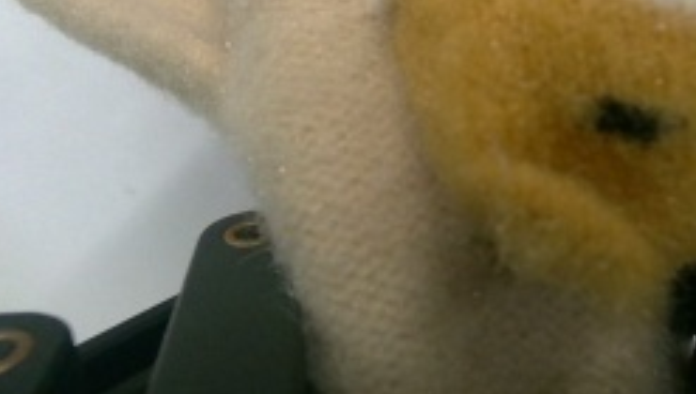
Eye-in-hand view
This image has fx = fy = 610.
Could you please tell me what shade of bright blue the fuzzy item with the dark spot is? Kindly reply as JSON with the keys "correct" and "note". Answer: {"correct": false, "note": "The fuzzy item with the dark spot is golden yellow-brown, not bright blue."}
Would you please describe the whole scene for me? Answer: This is a blurry close-up of soft, fuzzy material, with a beige knitted-looking part in the middle and a golden-brown part with a dark spot on the right. Dark mechanical parts with copper-coloured rings show at the lower left. The background on the left is a plain pale grey.
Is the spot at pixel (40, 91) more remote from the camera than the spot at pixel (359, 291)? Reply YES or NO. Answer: YES.
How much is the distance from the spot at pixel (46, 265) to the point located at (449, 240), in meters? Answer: 0.144
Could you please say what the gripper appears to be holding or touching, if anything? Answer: Possibly a soft, fuzzy beige and golden-brown item.
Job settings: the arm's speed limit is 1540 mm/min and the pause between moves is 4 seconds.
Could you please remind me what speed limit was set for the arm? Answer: The arm's speed limit is set to 1540 mm/min.
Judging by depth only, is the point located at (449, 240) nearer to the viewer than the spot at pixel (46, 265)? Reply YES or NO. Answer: YES.
